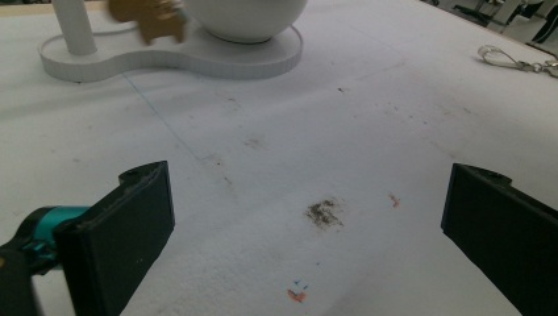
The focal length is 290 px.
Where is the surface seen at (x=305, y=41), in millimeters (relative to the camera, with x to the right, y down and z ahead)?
(34, -149, 365)

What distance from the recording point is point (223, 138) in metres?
0.213

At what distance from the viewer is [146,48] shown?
0.834 feet

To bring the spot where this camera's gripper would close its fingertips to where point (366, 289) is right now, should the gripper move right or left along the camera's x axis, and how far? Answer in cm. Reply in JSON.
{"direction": "right", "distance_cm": 3.7}

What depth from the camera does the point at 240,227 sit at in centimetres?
16.4

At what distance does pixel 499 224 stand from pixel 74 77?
280mm

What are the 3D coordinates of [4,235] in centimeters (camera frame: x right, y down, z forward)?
(-13.3, 3.7, 13.8)

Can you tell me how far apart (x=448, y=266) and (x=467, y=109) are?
216mm

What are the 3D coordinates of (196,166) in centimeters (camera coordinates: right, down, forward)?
(-5.5, 0.6, 18.9)

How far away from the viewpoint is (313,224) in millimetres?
174

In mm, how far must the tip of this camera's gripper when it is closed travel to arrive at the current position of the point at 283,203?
71

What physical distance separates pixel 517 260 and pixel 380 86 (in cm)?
27.1

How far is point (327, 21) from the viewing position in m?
0.432

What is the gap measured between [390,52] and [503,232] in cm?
37.0

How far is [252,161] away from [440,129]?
0.632 feet

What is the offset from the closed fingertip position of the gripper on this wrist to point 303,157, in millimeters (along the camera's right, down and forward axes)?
(8, -8, 100)

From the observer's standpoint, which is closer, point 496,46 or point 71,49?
point 71,49

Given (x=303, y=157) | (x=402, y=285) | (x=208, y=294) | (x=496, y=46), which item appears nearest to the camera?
(x=208, y=294)

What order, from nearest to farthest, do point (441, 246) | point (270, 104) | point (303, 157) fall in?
point (441, 246), point (303, 157), point (270, 104)

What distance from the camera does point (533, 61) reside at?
1.587 ft

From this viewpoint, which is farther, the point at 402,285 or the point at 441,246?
the point at 441,246

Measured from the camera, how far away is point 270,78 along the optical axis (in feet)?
0.936

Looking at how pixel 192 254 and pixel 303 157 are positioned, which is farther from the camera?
pixel 303 157

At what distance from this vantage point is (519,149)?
0.277m

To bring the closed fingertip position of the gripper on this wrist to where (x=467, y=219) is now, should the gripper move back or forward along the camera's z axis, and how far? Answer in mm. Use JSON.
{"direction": "back", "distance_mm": 25}

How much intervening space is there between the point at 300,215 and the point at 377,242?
0.160 feet

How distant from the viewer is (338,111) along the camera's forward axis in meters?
0.266
